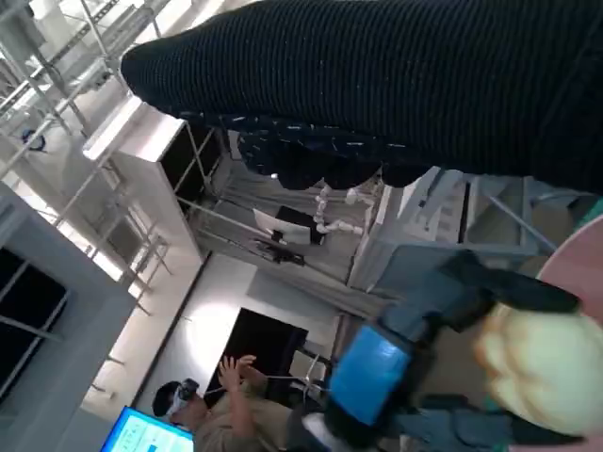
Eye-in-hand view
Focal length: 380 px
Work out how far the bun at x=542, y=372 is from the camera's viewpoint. 16 cm
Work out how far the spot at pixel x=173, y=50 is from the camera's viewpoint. 10 cm
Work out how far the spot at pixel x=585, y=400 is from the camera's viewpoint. 15 cm
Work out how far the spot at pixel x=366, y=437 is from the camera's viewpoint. 20 cm
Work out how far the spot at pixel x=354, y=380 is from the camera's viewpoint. 20 cm
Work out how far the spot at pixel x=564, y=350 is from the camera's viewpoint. 15 cm
